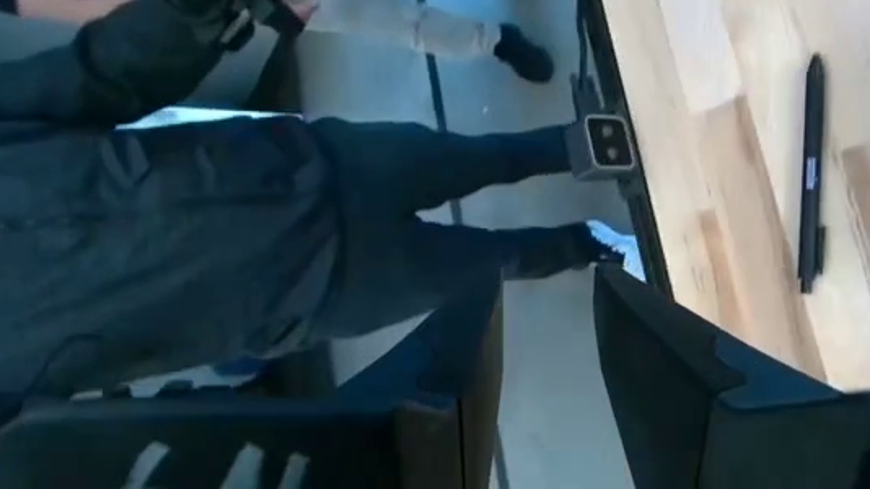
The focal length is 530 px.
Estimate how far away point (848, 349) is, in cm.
31.1
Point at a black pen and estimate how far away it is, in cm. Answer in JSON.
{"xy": [810, 230], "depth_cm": 31.7}
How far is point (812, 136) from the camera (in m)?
0.32
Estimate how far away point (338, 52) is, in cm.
298.3
